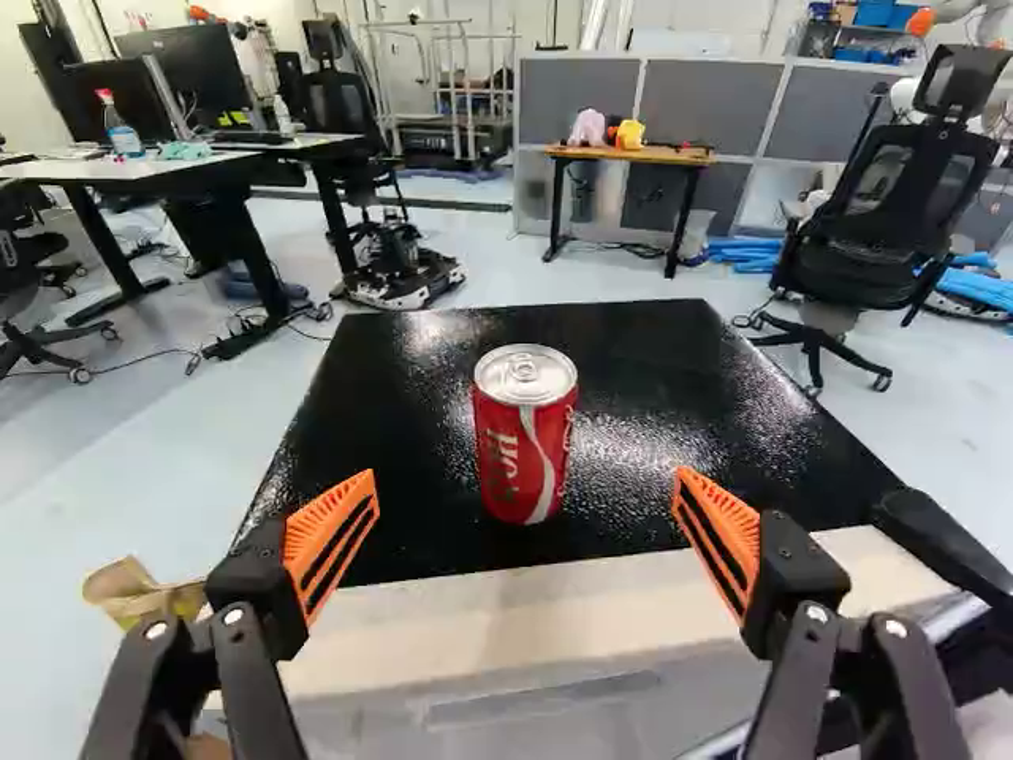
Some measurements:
Along its longest axis, the red drink can measures 0.11 metres.
Checking the small wooden table against the office chair, the farther from the camera turns out to be the small wooden table.
The physical width of the red drink can comes out to 0.05 metres.
The distance between the lens and the red drink can is 0.20 metres.
